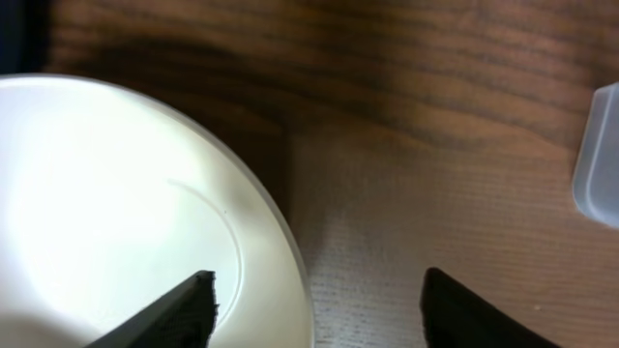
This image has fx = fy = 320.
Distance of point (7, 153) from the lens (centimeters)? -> 12.3 centimeters
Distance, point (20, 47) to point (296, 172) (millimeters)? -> 147 millimeters
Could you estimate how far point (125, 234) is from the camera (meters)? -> 0.160 meters
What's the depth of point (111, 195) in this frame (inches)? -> 6.2 inches
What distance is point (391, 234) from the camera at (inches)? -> 6.7 inches
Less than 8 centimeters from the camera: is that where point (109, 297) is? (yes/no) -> no
